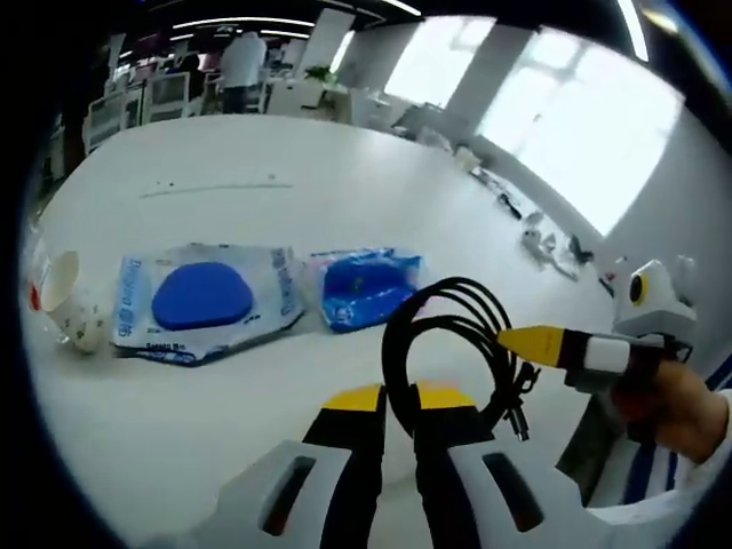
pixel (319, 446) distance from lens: 0.060 meters.
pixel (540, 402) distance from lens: 0.263 meters.
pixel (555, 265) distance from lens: 0.667 meters.
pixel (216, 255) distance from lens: 0.214 meters.
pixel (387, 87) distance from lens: 3.160 meters.
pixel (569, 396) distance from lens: 0.290 meters.
